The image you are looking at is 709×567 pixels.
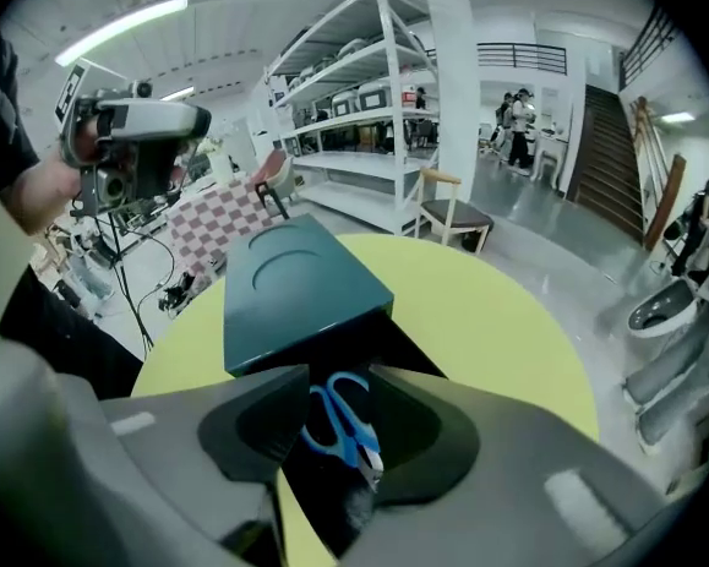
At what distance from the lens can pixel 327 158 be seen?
77.09 inches

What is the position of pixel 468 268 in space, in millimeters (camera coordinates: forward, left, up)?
(277, -185, 22)

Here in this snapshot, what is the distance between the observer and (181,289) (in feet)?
4.602

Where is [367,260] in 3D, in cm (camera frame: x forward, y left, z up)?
(30.6, -2.3, 3.8)

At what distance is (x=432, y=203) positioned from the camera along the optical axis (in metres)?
1.180

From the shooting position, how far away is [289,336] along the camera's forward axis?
0.145 meters

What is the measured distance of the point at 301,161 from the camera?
2.121m

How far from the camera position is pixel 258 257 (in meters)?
0.225

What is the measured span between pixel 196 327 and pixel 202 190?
1.390m

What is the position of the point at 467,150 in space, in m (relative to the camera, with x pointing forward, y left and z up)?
(1.109, -0.874, 0.993)

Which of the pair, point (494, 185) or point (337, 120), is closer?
point (337, 120)

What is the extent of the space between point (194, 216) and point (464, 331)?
1435 millimetres

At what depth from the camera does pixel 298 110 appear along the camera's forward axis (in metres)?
4.068

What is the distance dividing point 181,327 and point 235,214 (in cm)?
110.7

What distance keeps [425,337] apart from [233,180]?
1.365 metres

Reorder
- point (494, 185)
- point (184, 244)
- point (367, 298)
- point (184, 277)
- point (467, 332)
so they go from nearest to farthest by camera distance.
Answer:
point (367, 298), point (467, 332), point (184, 244), point (184, 277), point (494, 185)

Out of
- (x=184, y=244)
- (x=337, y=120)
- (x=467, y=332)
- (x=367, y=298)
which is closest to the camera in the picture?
(x=367, y=298)

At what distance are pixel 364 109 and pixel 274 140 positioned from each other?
473.8cm

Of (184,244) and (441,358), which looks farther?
(184,244)

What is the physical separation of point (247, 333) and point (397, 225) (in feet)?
4.709

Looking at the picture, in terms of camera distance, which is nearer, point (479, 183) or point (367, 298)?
point (367, 298)

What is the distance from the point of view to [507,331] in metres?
0.199

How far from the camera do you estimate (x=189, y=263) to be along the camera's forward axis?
1.012 meters
